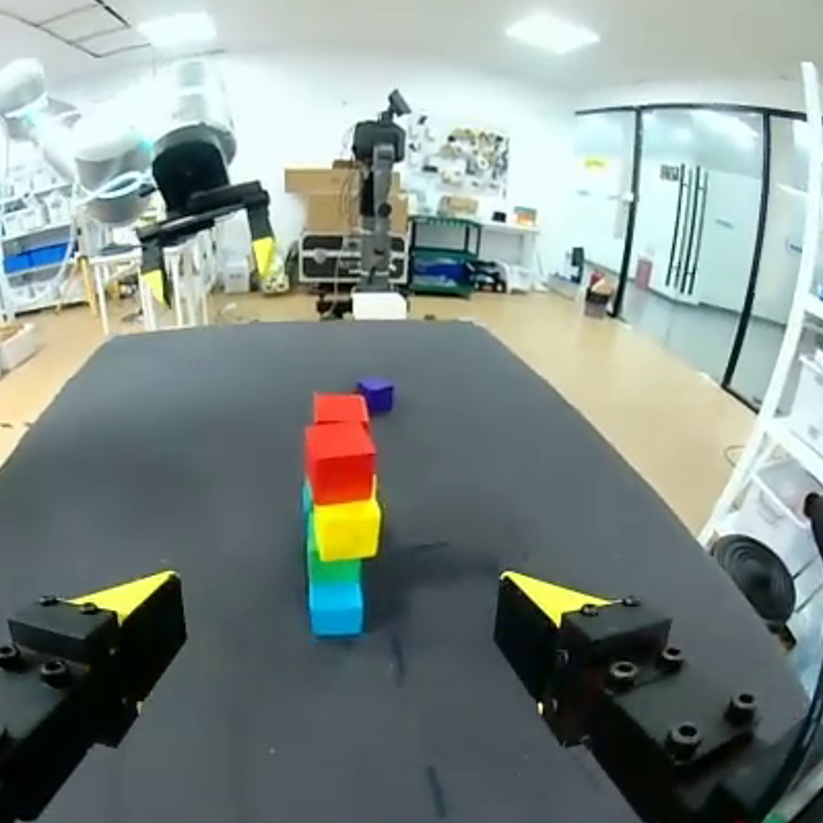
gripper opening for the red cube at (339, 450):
3.3 centimeters.
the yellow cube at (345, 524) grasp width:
3.4 centimeters.
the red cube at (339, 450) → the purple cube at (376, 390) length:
26.3 centimeters.
